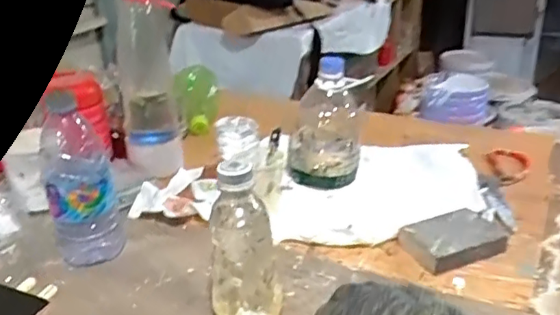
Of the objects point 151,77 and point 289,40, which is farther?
point 289,40

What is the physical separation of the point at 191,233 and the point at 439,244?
0.290 meters

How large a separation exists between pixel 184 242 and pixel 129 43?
0.279 metres

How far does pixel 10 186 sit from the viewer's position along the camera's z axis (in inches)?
26.71

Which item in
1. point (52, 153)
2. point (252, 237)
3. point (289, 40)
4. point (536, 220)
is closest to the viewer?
point (252, 237)

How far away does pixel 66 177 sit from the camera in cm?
55.3

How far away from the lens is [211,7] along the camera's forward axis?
1585 mm

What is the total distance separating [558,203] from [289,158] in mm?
362

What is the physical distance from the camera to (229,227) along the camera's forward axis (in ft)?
1.514

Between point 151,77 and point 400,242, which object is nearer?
point 400,242

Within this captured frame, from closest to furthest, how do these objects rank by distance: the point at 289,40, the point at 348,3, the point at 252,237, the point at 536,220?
the point at 252,237, the point at 536,220, the point at 289,40, the point at 348,3

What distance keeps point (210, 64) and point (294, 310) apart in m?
1.227

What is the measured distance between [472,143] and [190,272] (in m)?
0.492

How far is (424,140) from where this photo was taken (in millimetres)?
915

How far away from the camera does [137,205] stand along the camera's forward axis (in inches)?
27.45

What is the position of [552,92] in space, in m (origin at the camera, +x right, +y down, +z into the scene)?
(1.299, -0.312, 2.597)

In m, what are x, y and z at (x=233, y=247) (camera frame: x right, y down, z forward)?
(-0.040, 0.076, 0.462)

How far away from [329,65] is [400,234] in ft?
0.782

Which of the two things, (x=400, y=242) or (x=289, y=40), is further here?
(x=289, y=40)

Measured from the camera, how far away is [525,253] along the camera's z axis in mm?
611

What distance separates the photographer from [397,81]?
9.530 feet

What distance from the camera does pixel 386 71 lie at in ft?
9.497

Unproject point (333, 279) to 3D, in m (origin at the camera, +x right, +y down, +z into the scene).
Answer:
(0.056, 0.128, 0.572)
